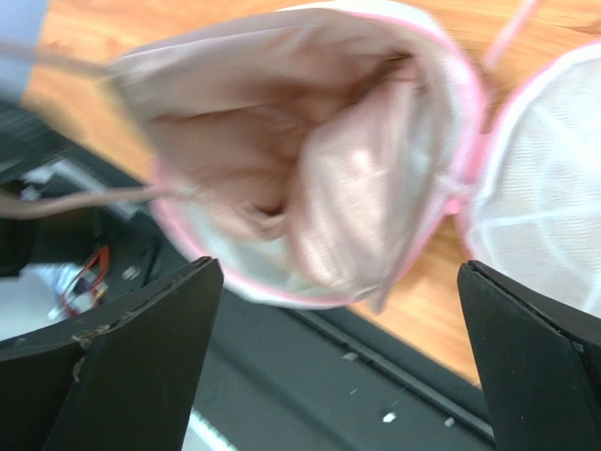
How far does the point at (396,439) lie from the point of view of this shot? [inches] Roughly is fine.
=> 10 in
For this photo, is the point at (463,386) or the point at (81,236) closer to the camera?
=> the point at (463,386)
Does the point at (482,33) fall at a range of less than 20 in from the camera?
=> yep
